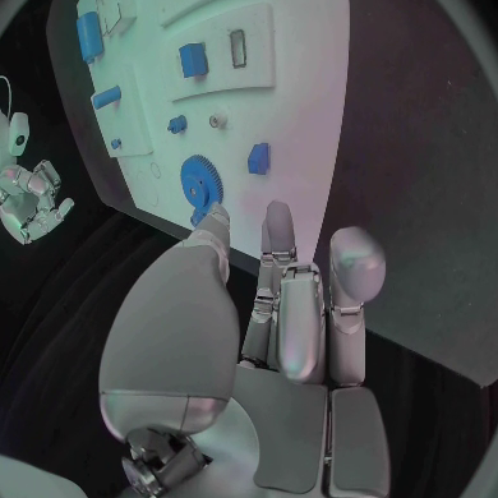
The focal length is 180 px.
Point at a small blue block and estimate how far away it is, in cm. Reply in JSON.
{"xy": [258, 162], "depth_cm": 13.1}
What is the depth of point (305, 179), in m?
0.142
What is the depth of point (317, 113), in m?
0.103
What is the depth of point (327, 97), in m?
0.092
